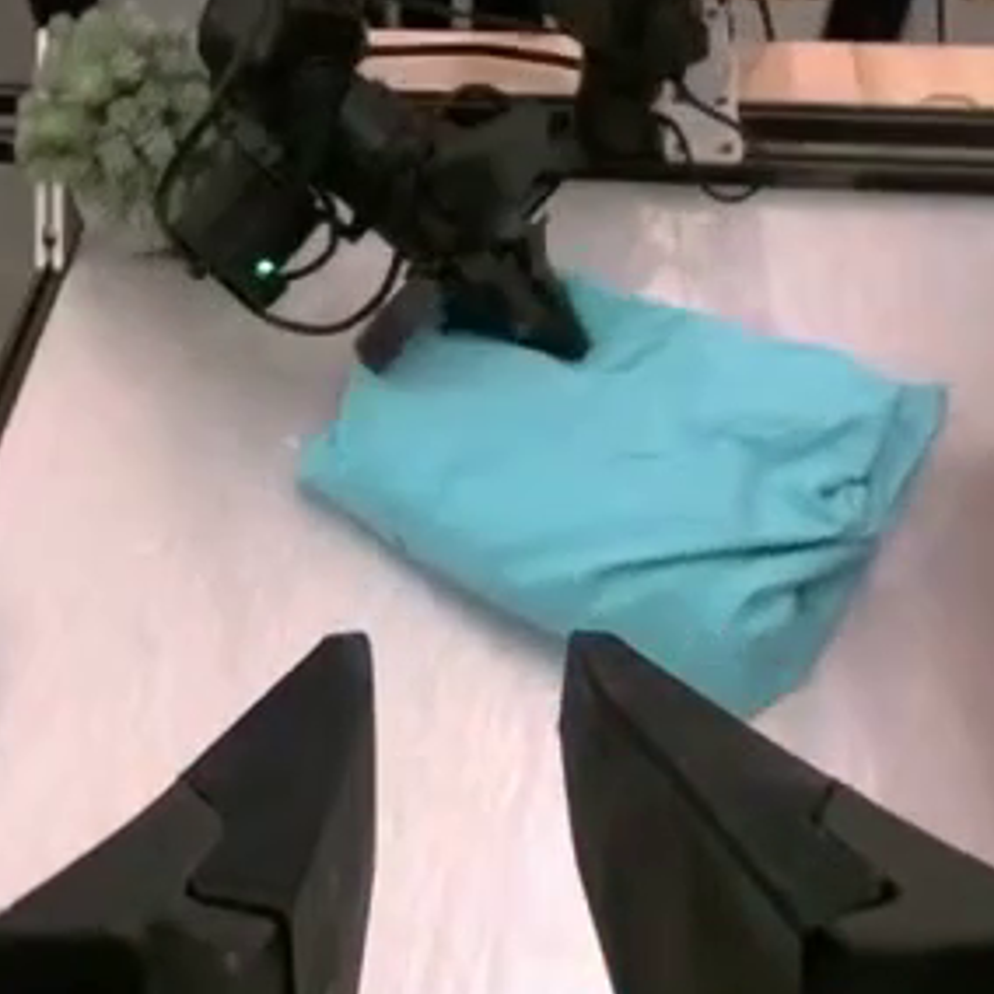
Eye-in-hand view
1. How far back from the lens is the teal garment? Give it in millimetres.
Depth: 522 mm.
2. How wide should I open the fingers to get around the teal garment? Give it in millimetres.
I'd put it at 260 mm.
